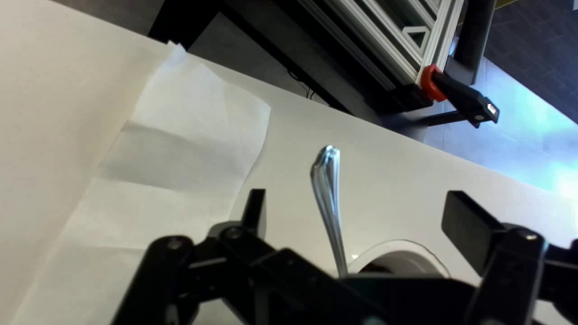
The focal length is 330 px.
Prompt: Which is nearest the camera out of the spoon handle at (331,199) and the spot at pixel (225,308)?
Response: the spoon handle at (331,199)

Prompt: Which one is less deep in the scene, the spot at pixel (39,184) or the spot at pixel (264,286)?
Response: the spot at pixel (264,286)

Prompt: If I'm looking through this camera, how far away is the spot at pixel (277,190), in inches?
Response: about 9.4 inches

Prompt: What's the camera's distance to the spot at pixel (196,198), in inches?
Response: about 8.0 inches

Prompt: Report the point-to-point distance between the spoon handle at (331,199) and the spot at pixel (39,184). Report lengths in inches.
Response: about 5.6 inches

